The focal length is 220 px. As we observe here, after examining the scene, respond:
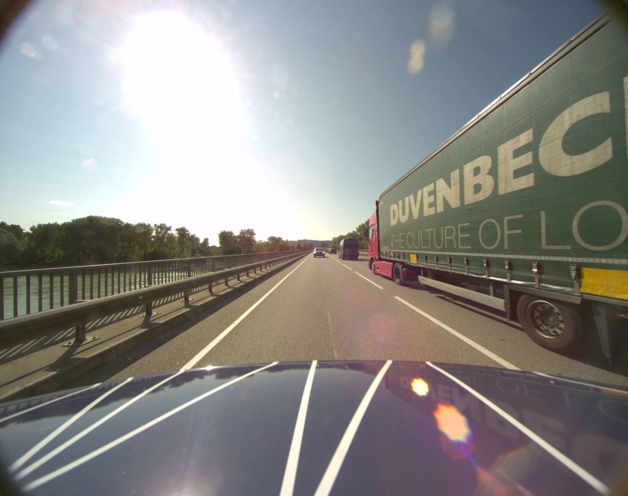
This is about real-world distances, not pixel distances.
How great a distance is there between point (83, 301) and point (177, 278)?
2.93 meters

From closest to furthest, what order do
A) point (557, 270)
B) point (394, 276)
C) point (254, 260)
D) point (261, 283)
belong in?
point (557, 270)
point (394, 276)
point (261, 283)
point (254, 260)

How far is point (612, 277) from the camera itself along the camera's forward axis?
2321 mm

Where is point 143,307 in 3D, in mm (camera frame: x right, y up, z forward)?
(-3209, -1067, 4127)

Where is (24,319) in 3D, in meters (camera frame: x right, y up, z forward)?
(-4.65, -1.10, 3.53)

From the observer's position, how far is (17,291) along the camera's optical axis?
340 cm

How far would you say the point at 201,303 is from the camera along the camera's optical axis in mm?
6339

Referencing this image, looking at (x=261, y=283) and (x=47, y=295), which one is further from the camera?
(x=261, y=283)

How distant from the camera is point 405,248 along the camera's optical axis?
768 cm

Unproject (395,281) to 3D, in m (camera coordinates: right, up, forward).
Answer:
(3.27, -1.25, 9.00)

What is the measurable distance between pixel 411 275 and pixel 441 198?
10.3 feet

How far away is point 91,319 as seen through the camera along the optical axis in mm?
3104

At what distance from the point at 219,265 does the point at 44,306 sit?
6.67 m

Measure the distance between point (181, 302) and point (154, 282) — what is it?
1.06 m

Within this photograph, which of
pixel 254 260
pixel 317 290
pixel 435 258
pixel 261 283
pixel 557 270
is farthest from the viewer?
pixel 254 260

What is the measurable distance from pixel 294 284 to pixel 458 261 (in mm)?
7067

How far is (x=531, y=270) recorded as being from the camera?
3205mm

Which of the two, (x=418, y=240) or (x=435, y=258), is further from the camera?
(x=418, y=240)

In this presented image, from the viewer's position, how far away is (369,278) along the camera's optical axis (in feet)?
38.3

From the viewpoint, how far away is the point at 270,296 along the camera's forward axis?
786 centimetres

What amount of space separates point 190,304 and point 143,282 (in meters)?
1.31

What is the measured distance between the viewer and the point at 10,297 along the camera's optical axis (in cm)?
334

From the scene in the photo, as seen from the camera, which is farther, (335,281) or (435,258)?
(335,281)
